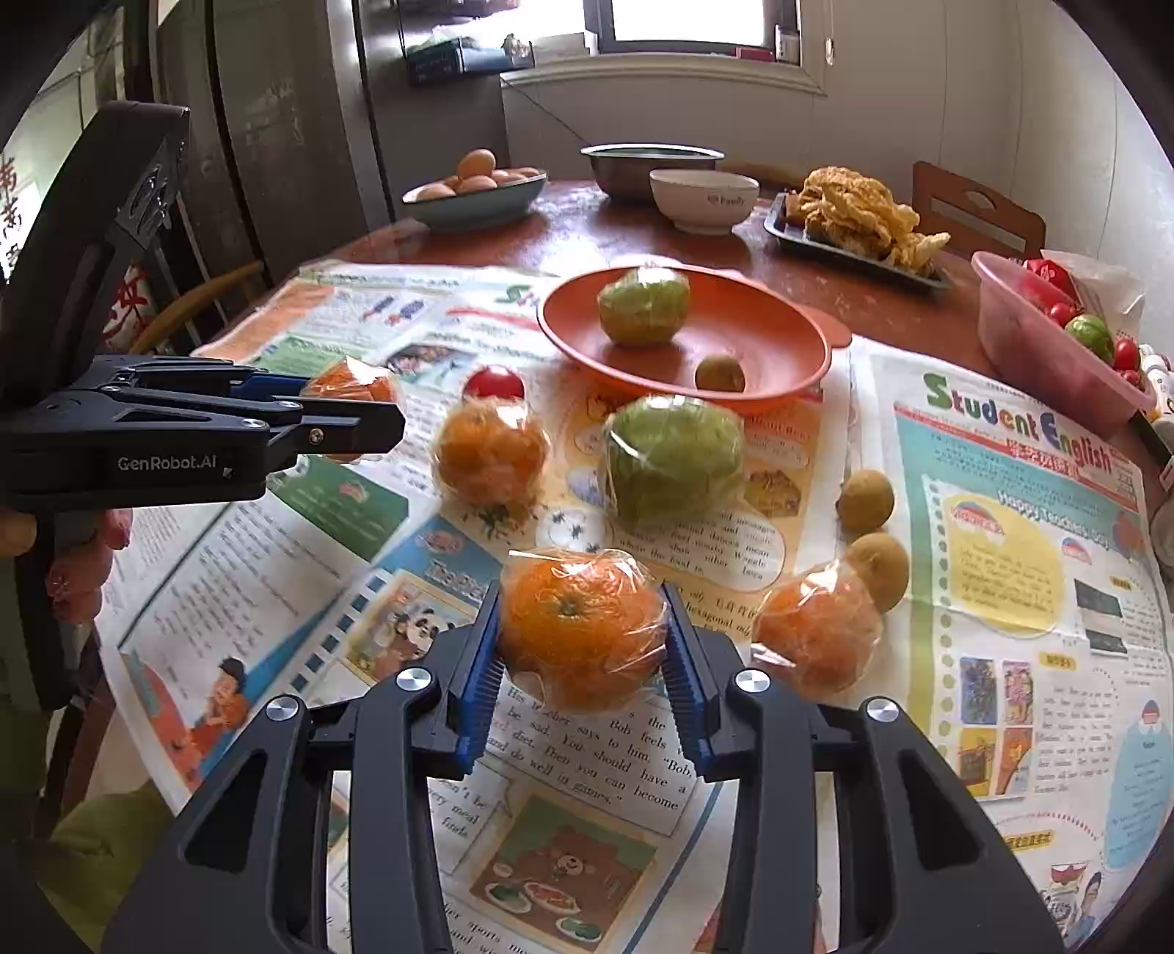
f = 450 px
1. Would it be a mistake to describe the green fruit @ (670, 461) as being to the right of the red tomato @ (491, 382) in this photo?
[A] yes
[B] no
B
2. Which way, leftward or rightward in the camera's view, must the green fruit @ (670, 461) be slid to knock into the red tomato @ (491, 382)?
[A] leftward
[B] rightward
A
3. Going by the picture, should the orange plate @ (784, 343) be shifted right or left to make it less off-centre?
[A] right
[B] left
B
